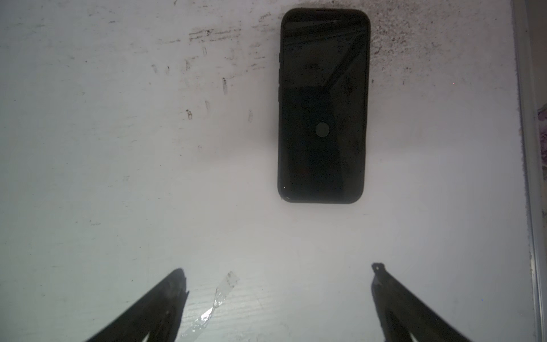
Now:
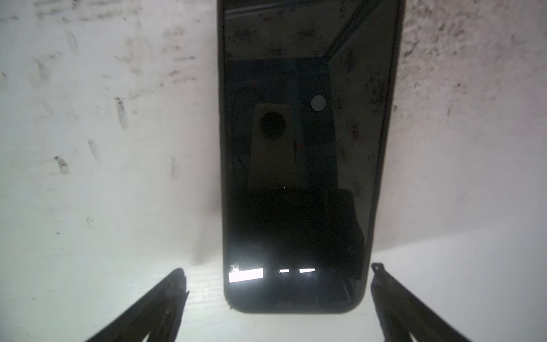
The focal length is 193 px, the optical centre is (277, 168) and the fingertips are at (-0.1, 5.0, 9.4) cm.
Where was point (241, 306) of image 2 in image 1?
[287, 196]
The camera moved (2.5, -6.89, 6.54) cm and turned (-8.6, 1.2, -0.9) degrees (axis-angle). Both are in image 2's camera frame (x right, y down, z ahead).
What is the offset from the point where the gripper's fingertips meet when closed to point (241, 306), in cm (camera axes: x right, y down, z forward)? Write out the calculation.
In image 1: (287, 196)
Lens distortion: small
Without the rotation = (287, 196) rotated by (8.6, -1.2, 0.9) degrees = (283, 167)
Shift in y = 167 - 306 = -139 px
Pixels from centre = 167 - 168 = -1 px
Depth = (focal length · move down - pixels from centre · move ahead) / shift = (193 · (-6.89) - (-1) · 6.54) / (-139) = (-1329.77 - (-6.54)) / (-139) = -1323.23 / (-139) = 9.5 cm
Right of the camera ≈ -1.8 cm
Down from the camera ≈ 6.4 cm
From the fingertips = (right, down, depth) - fingertips = (-1.8, 6.4, 9.5) - (-0.1, 5.0, 9.4) = (-1.7, 1.4, 0.1) cm
Would the fingertips close on that exact spot? maybe
